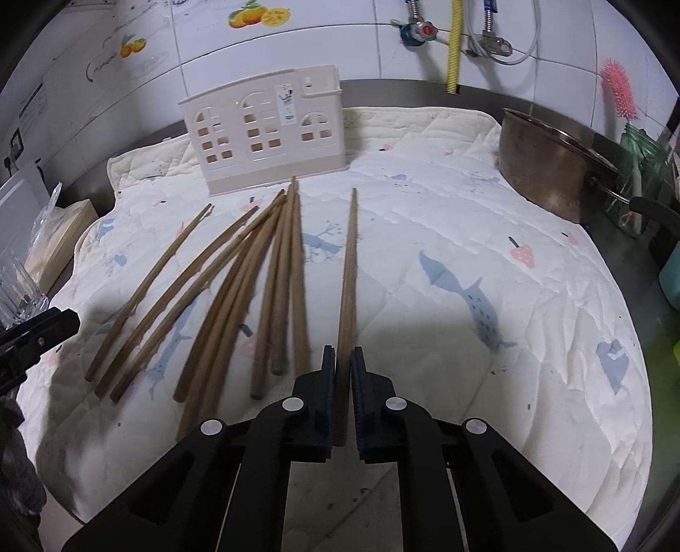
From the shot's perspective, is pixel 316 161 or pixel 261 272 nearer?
pixel 261 272

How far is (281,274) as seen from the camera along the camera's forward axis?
18.3 cm

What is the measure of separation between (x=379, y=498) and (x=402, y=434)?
54 mm

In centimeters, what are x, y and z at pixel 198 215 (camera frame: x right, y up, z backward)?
(-16.6, 8.7, -26.9)

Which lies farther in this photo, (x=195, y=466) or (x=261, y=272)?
(x=261, y=272)

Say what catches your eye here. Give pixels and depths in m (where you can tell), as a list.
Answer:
- green glass jar (642,170)
- quilted cloth (468,212): 0.225 m
- beige utensil holder (264,136): 0.258 m
- metal pot (548,166): 0.189 m
- pink brush (619,91)

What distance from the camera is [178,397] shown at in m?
0.126

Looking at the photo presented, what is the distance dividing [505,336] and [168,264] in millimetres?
289

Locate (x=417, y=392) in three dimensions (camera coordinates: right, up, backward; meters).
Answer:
(0.040, -0.053, -0.122)

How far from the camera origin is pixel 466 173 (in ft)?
0.943

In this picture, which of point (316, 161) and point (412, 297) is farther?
point (316, 161)

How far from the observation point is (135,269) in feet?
0.733

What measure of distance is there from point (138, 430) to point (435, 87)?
1.800 feet

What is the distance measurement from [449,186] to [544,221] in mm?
118

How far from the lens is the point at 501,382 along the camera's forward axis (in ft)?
0.384

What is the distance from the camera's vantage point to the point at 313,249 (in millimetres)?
207

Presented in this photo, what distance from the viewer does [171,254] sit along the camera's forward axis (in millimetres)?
230

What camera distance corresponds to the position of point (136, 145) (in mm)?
322
